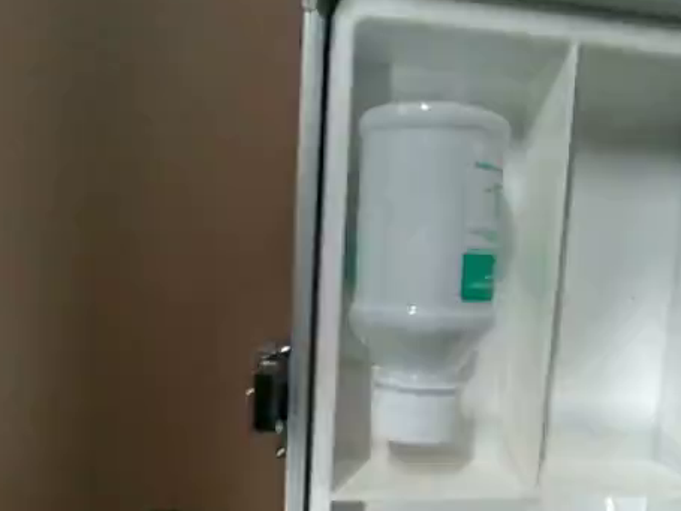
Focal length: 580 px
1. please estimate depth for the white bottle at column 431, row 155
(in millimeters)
That's 161 mm.
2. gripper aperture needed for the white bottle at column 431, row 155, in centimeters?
Looks like 4 cm.
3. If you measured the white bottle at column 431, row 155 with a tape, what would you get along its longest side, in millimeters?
Around 99 mm, longest side.
